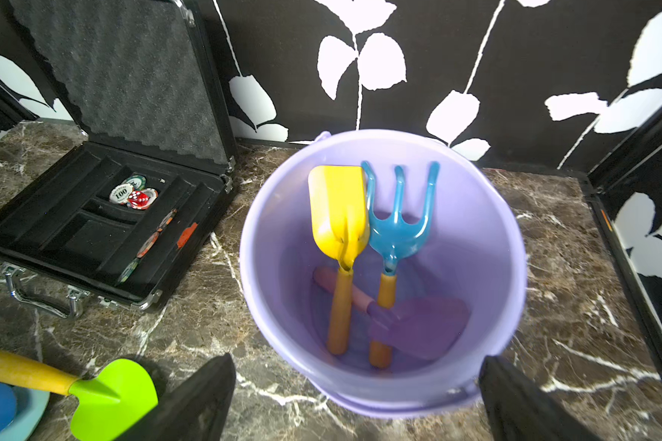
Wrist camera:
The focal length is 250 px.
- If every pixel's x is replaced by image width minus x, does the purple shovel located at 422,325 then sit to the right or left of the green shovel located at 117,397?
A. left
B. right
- A
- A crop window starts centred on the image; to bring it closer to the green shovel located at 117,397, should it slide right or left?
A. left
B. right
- A
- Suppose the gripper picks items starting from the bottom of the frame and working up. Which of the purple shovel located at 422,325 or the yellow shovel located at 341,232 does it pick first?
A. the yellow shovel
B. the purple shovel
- B
